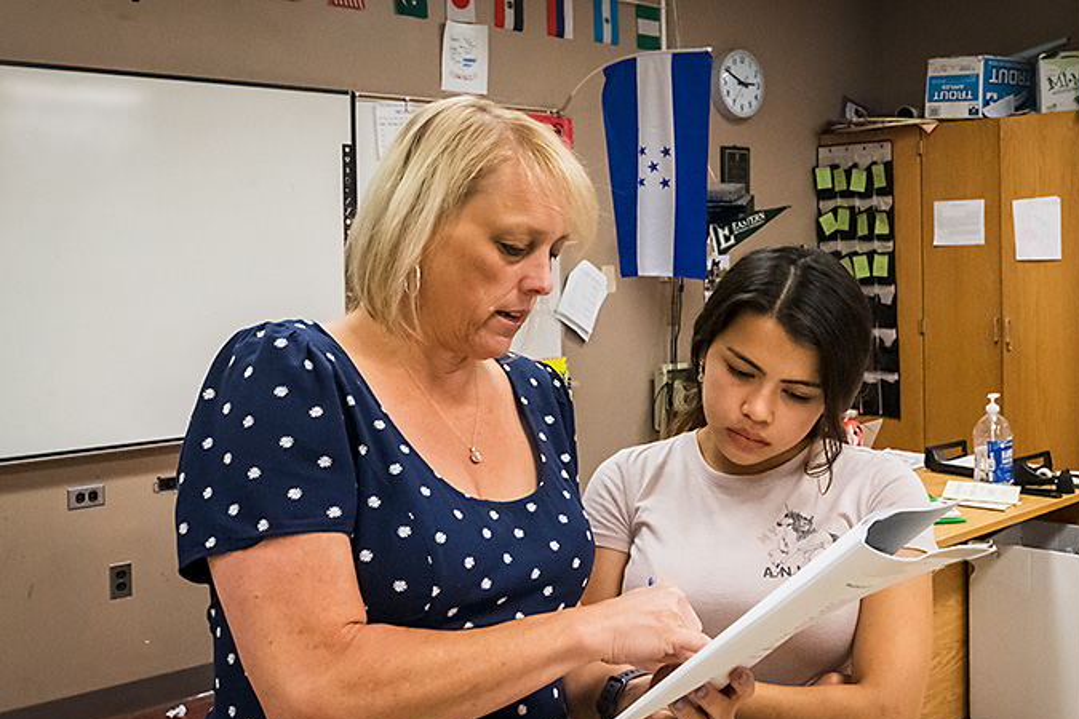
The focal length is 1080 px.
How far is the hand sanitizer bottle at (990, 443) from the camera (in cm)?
351.2
